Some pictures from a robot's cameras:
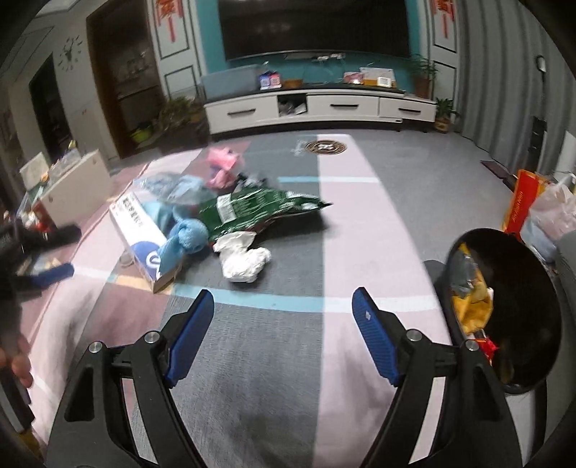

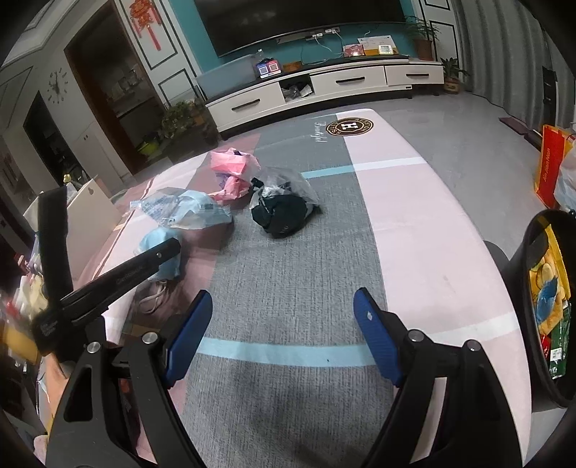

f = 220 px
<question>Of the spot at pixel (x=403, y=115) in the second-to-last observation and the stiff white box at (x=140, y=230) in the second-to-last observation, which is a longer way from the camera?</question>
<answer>The spot at pixel (x=403, y=115) in the second-to-last observation</answer>
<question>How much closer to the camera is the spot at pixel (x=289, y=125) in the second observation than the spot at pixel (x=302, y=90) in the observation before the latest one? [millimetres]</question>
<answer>1060 millimetres</answer>
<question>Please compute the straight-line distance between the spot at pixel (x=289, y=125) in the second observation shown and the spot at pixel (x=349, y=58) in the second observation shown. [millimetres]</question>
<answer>1587 millimetres</answer>
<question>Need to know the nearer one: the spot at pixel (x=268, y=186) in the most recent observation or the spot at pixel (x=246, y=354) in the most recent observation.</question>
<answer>The spot at pixel (x=246, y=354) in the most recent observation</answer>
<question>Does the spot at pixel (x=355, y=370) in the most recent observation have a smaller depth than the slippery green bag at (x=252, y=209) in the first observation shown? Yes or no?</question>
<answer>Yes</answer>
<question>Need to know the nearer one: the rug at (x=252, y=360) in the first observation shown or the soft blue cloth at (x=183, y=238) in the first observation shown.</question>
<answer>The rug</answer>
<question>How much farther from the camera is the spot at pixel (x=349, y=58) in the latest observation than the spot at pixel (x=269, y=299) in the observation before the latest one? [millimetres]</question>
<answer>1115 millimetres</answer>
